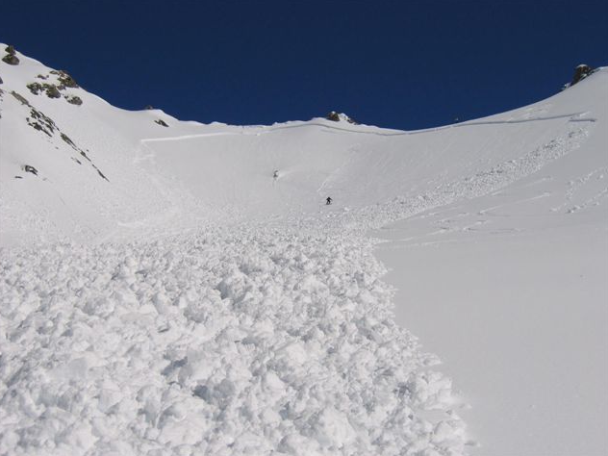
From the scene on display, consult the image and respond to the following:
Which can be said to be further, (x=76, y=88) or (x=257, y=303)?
(x=76, y=88)

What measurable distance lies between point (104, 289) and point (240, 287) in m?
2.16

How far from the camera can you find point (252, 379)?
17.1 feet

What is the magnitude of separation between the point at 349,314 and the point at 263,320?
1.38m

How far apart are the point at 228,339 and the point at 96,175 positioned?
97.0 feet

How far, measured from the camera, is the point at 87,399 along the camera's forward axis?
176 inches

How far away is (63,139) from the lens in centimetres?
3543

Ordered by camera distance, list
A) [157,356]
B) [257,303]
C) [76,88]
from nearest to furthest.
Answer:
[157,356], [257,303], [76,88]

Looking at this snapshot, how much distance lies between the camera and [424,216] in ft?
68.5

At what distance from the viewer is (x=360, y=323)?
6.99m

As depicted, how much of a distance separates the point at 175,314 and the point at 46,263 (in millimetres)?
4157

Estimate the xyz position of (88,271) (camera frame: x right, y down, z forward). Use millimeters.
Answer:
(-4000, 811, 8867)

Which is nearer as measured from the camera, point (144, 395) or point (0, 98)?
point (144, 395)

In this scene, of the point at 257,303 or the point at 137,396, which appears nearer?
the point at 137,396

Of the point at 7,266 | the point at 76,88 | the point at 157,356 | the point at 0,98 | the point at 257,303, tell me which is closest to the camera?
the point at 157,356

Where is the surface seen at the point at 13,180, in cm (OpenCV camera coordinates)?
(-1398, -229, 2307)

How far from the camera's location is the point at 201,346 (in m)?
5.90

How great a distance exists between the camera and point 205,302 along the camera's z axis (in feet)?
24.3

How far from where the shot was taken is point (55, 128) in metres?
36.8

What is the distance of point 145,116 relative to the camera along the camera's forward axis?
6277cm

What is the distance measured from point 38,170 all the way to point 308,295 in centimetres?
2287

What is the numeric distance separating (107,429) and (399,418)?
8.99 feet

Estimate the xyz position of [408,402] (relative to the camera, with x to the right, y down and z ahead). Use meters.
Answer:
(1.11, 1.86, 5.10)
